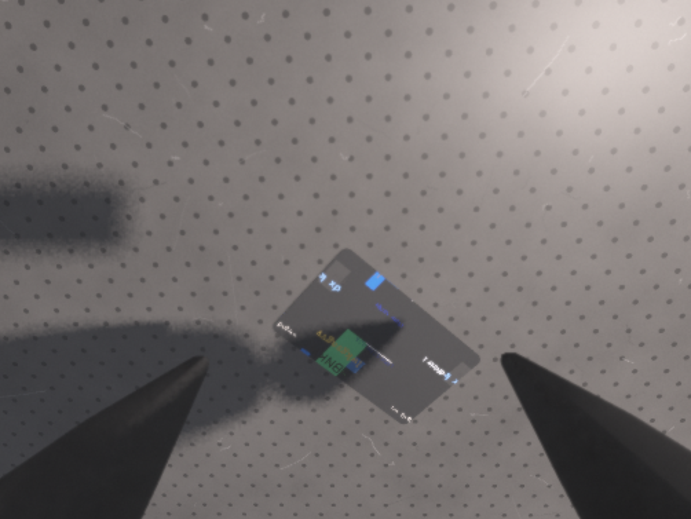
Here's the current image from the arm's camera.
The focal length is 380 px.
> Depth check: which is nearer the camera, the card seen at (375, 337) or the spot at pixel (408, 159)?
spot at pixel (408, 159)
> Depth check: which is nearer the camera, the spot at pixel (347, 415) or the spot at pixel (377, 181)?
spot at pixel (377, 181)
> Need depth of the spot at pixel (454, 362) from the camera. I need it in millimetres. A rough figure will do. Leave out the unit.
181
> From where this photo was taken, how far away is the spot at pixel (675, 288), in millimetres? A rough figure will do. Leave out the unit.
165
